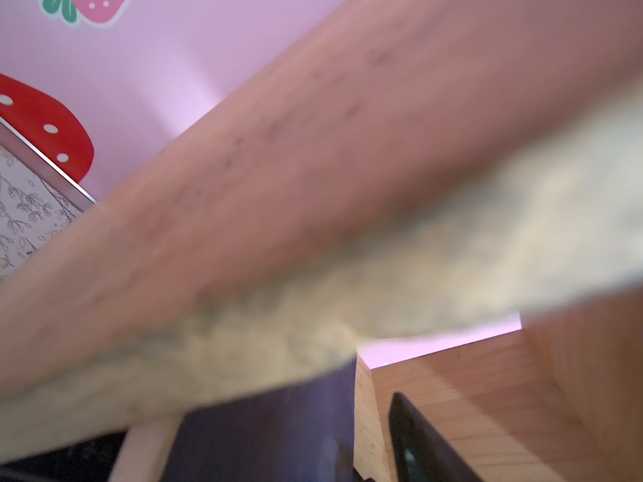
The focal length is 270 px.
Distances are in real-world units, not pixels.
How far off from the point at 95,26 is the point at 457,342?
54.1 centimetres

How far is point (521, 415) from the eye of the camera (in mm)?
306

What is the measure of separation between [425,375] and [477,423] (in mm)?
73

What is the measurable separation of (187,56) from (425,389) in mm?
462

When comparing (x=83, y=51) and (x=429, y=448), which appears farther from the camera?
(x=83, y=51)

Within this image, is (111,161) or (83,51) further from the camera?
(111,161)

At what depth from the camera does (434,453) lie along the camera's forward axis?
6.6 centimetres

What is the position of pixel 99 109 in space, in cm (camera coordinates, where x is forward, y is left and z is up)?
(29.0, 25.3, 14.1)

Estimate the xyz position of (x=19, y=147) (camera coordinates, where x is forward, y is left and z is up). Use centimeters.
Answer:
(28.0, 34.4, 10.1)

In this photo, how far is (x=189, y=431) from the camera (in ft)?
0.179

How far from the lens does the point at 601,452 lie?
0.866ft

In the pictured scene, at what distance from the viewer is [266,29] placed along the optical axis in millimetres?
266

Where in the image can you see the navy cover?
(269,430)

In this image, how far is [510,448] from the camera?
291mm

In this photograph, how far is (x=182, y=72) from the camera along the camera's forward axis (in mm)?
279

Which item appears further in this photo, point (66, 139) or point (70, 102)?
point (66, 139)

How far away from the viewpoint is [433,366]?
0.378 metres

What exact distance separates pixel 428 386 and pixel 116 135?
19.40 inches
